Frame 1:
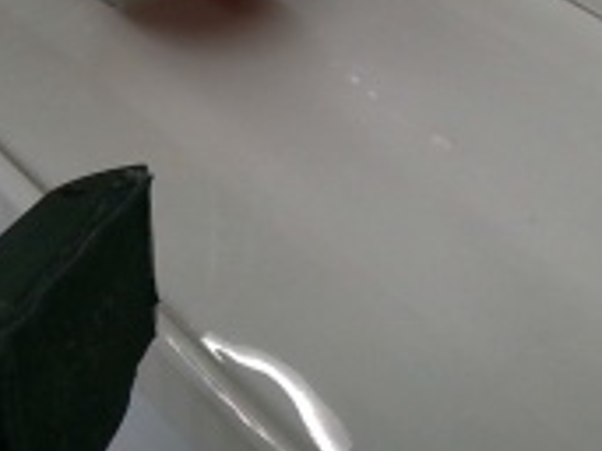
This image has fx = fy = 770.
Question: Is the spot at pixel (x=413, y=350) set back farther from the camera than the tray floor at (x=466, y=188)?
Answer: Nope

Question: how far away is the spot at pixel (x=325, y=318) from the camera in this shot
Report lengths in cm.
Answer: Approx. 17.0 cm

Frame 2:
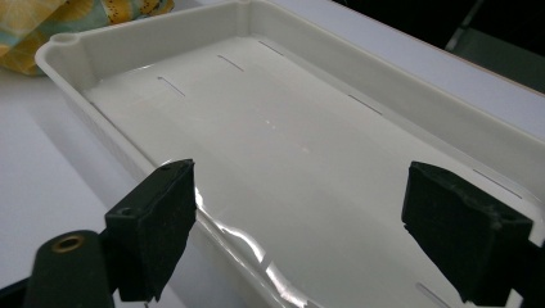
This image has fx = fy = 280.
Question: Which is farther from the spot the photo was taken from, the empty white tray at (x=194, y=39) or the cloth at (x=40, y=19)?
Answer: The empty white tray

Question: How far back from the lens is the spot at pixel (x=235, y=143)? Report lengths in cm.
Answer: Approx. 19.8 cm

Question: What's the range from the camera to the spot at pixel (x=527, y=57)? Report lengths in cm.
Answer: Approx. 140.9 cm

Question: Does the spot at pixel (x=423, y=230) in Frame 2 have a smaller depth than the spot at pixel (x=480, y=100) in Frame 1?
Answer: Yep

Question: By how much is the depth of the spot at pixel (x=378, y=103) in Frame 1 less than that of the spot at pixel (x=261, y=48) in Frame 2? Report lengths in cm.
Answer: 8.2 cm

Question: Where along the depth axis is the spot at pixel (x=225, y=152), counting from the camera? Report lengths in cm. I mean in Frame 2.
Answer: Approx. 19.1 cm

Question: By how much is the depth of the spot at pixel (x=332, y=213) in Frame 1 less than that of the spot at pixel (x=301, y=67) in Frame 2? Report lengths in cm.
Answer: 9.1 cm

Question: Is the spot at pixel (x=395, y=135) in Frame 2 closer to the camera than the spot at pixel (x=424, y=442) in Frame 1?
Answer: Nope

